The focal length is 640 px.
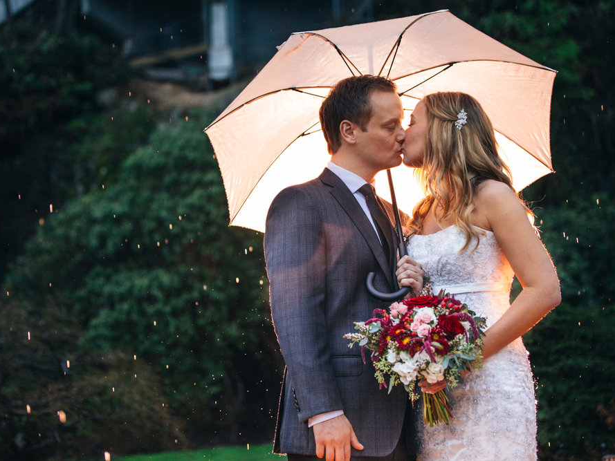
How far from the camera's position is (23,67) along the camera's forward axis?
15.4 meters

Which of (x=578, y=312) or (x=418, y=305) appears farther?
(x=578, y=312)

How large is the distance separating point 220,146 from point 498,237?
5.00 feet

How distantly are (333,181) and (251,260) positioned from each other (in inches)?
279

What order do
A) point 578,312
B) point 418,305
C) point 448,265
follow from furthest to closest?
point 578,312 → point 448,265 → point 418,305

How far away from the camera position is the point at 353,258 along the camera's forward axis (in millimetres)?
2618

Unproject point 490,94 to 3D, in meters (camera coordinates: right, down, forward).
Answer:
(0.95, -0.71, 3.36)

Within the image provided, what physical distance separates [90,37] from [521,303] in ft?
53.5

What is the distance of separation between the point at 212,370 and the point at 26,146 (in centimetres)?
862

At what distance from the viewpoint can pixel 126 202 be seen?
9.79 m

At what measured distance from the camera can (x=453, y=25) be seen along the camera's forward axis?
301cm

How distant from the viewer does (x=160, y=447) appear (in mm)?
7209

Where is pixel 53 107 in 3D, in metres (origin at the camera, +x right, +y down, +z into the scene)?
(-6.01, -2.91, 15.13)

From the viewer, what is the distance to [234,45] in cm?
1667

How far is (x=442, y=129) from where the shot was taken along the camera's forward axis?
2929mm

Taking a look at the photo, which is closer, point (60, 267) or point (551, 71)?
point (551, 71)

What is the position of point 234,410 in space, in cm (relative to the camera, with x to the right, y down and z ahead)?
(-115, 286, 1018)

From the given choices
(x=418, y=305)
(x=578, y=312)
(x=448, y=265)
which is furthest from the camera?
(x=578, y=312)

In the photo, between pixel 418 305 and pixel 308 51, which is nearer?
pixel 418 305

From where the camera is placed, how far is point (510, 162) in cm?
353

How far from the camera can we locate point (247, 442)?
9.49 meters

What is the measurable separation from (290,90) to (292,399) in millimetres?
1730

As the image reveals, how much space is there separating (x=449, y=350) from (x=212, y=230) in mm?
7531
